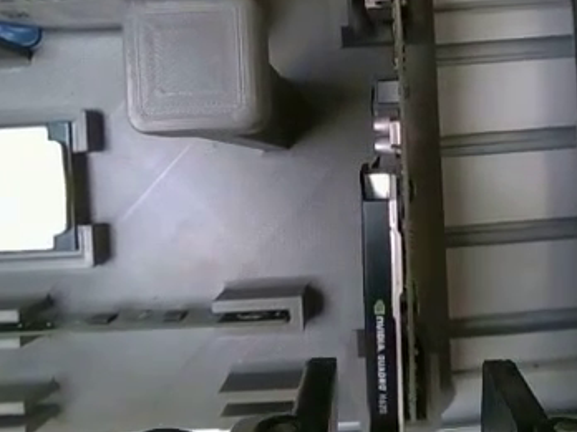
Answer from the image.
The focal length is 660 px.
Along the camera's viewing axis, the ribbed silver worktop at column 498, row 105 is 0.270m out.
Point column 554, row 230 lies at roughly 0.271m from the camera.
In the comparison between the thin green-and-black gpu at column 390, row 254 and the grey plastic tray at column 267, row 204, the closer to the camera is the thin green-and-black gpu.
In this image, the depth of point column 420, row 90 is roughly 0.267m.
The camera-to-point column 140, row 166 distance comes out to 0.280m.
